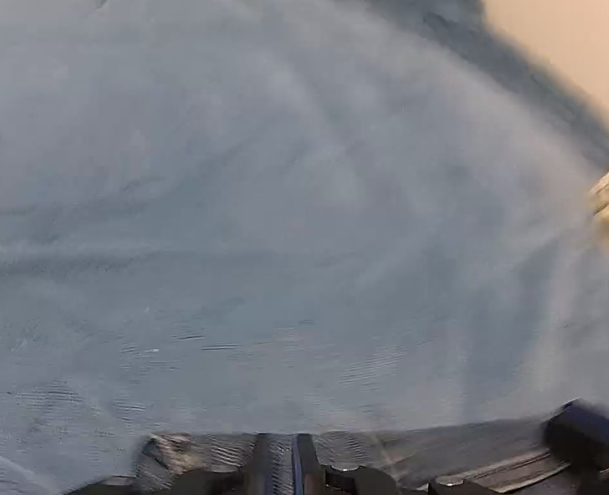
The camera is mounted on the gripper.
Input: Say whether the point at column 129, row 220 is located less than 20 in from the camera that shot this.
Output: Yes.
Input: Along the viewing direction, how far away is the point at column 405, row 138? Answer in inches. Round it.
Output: 15 in.
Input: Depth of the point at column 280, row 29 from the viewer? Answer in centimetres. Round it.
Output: 48 cm.
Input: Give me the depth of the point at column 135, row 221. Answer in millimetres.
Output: 224 mm.
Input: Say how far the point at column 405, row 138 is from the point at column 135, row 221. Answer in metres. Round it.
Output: 0.23 m.
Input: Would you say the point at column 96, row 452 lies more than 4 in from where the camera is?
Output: Yes.
